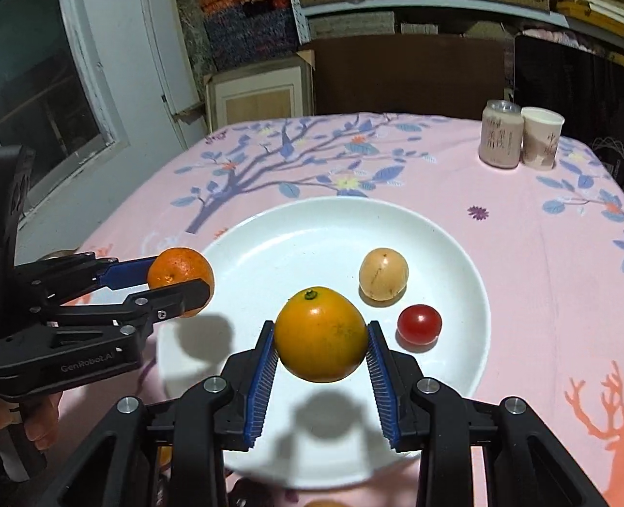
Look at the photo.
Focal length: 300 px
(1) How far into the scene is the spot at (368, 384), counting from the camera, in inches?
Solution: About 7.5 inches
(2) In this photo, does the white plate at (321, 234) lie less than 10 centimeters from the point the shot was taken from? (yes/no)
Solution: No
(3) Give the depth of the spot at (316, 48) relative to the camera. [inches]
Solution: About 43.9 inches
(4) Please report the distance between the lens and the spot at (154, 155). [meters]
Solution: About 1.330 meters
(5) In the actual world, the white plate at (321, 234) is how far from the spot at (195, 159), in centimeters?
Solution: About 41.0 centimeters
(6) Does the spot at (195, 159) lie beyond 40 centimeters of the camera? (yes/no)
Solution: Yes
